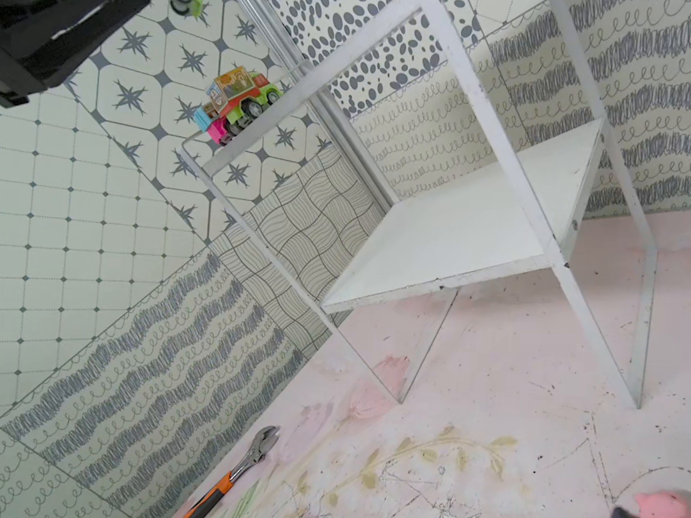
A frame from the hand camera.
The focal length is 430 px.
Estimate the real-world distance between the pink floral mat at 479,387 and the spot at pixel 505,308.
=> Approx. 5 in
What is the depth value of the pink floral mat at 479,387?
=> Approx. 18 in
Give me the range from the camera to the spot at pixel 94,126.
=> Approx. 29 in
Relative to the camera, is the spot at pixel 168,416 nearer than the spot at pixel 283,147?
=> Yes
